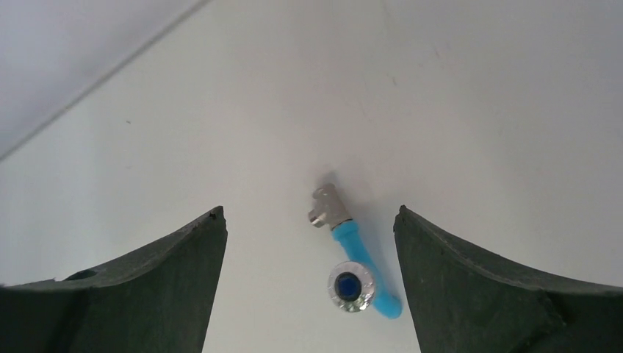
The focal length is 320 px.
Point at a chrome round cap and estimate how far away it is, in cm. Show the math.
Pixel: (351, 279)
Endpoints: (351, 261), (351, 312)
Span in the image = 312 - 261 = 51 px
True span ≈ 3.9 cm
Depth = focal length * true span / span in the image = 320 * 3.9 / 51 = 24.5 cm
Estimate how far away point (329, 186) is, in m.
0.337
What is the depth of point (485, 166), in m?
0.287
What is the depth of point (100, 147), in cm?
53.2
